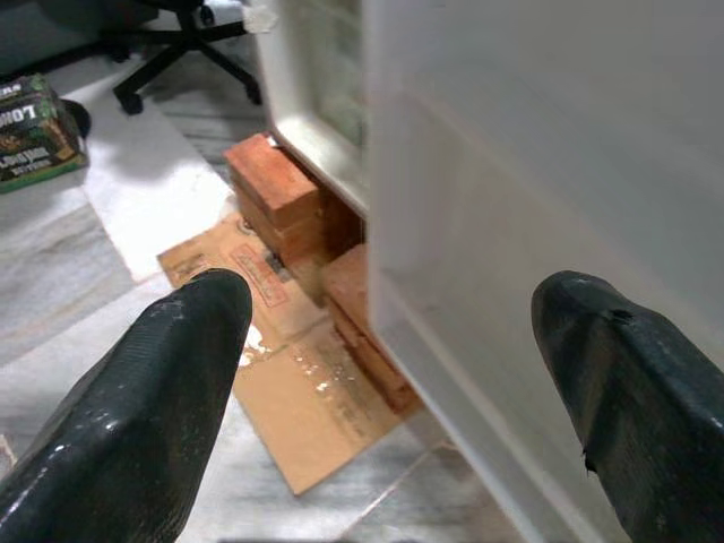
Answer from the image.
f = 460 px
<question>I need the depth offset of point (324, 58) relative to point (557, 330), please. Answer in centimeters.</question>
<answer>~66.6 centimeters.</answer>
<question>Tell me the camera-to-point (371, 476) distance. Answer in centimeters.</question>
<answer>~74.3 centimeters.</answer>
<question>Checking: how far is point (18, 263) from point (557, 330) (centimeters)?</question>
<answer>~121.4 centimeters.</answer>
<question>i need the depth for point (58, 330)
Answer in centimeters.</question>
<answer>~90.5 centimeters.</answer>
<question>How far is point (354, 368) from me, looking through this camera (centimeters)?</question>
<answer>~84.1 centimeters.</answer>
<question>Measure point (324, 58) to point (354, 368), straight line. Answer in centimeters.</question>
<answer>~53.7 centimeters.</answer>
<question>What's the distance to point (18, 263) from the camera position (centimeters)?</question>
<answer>~100.0 centimeters.</answer>
